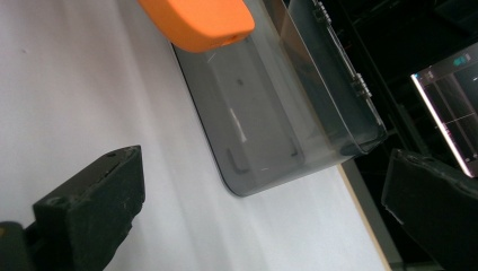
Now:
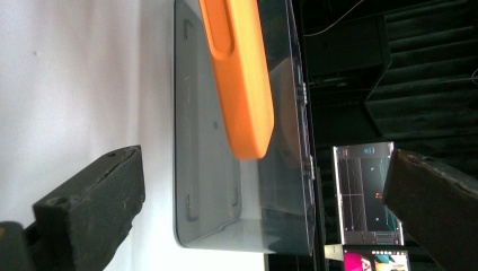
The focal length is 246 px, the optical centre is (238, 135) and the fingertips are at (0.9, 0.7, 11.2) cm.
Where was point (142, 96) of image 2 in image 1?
[144, 74]
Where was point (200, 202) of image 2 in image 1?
[246, 156]
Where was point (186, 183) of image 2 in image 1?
[222, 139]
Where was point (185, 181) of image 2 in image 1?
[219, 136]
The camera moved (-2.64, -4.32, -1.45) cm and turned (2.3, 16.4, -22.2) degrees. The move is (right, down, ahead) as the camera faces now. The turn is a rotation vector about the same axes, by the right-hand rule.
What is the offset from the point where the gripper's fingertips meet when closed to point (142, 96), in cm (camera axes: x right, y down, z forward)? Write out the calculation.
Match in image 1: (144, 74)
Lens distortion: small
Without the rotation = (144, 74) rotated by (-2.3, -16.4, 22.2) degrees = (90, 26)
Parallax in y = 26 - 96 = -70 px
Pixels from centre = 26 - 135 = -109 px
Depth = (focal length × move down - pixels from centre × move ahead) / parallax = (246 × (-4.32) - (-109) × (-1.45)) / (-70) = (-1062.72 - 158.05) / (-70) = -1220.77 / (-70) = 17.4 cm
Right of the camera = (x - centre x) × depth / focal length = (142 - 238) × 17.4 / 246 = -6.8 cm
Down from the camera = (y - centre y) × depth / focal length = (96 - 135) × 17.4 / 246 = -2.8 cm
From the fingertips = (right, down, depth) - fingertips = (-6.8, -2.8, 17.4) - (0.9, 0.7, 11.2) = (-7.7, -3.5, 6.2) cm
Between the fingers? no
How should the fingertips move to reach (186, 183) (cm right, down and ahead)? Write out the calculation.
Match in image 1: (222, 139)
Lens distortion: small
Without the rotation = (222, 139) rotated by (-2.3, -16.4, 22.2) degrees = (147, 128)
Parallax in y = 128 - 183 = -55 px
Pixels from centre = 128 - 135 = -7 px
Depth = (focal length × move down - pixels from centre × move ahead) / parallax = (246 × (-4.32) - (-7) × (-1.45)) / (-55) = (-1062.72 - 10.15) / (-55) = -1072.87 / (-55) = 19.5 cm
Right of the camera = (x - centre x) × depth / focal length = (186 - 238) × 19.5 / 246 = -4.1 cm
Down from the camera = (y - centre y) × depth / focal length = (183 - 135) × 19.5 / 246 = 3.8 cm
From the fingertips = (right, down, depth) - fingertips = (-4.1, 3.8, 19.5) - (0.9, 0.7, 11.2) = (-5.0, 3.1, 8.3) cm
Between the fingers? no
